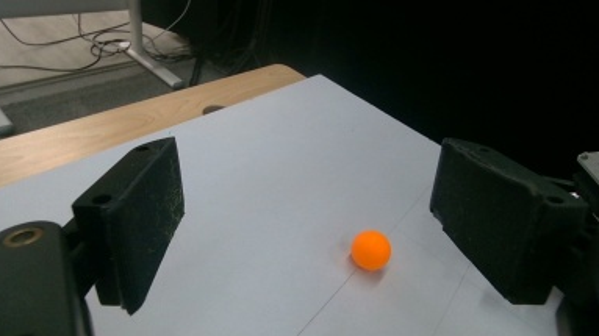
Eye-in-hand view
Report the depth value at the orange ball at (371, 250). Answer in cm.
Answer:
33 cm
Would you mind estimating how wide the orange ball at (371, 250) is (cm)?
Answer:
4 cm
